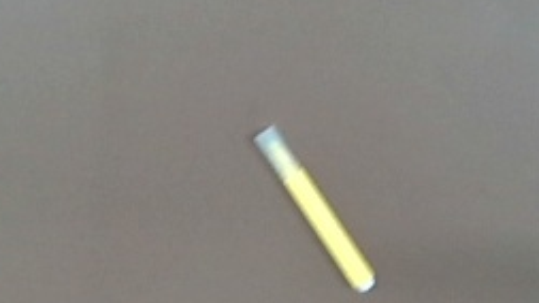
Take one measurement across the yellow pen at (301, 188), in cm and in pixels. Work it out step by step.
Real span: about 13.3 cm
Edge pixels: (264, 131), (369, 289)
Span in pixels = sqrt((369 - 264)^2 + (289 - 131)^2) = 190 px
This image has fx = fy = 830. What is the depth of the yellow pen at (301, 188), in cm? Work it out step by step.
Distance = focal length * real span / span in pixels = 830 * 13.3 / 190 = 58.1 cm
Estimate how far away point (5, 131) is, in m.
0.548
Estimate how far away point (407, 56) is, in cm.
54.8
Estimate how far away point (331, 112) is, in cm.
55.5
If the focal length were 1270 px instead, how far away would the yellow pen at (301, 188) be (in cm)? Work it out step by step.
Distance = focal length * real span / span in pixels = 1270 * 13.3 / 190 = 88.9 cm
